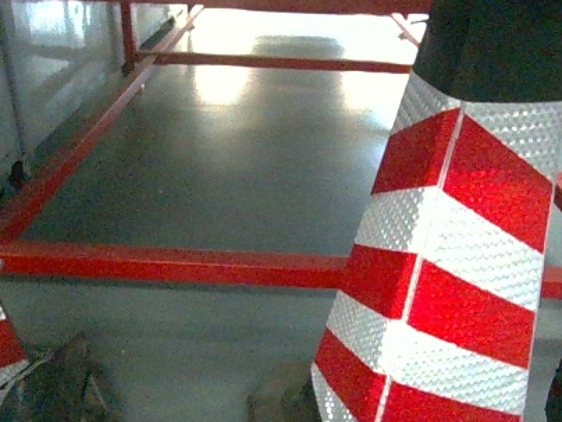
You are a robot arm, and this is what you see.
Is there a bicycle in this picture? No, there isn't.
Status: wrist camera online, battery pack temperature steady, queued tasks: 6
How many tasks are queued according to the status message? 6 tasks
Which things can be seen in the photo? Red-and-white striped reflective gripper fingers, a red metal frame, a smooth grey surface and some dark objects along the bottom.
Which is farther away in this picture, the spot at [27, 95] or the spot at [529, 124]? The spot at [27, 95]
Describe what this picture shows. A red metal frame surrounds a smooth grey surface with bright reflections, while a red-and-white striped reflective shape with a black upper end fills the right side.
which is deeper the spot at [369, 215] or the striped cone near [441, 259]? The spot at [369, 215]
